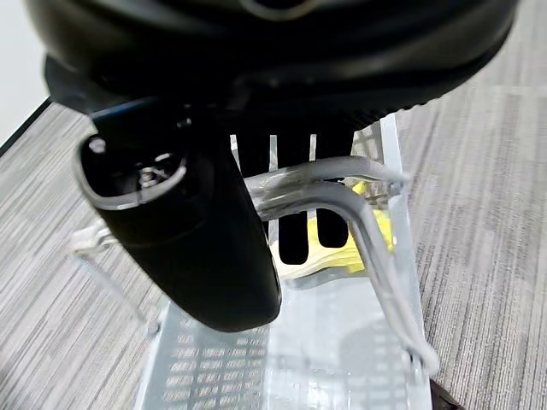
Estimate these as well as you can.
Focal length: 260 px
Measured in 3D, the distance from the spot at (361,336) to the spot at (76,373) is 91 cm.
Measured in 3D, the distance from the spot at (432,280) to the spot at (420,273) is 3 cm.
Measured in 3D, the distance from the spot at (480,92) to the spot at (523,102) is 12 cm.
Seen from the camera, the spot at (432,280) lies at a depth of 58 cm.
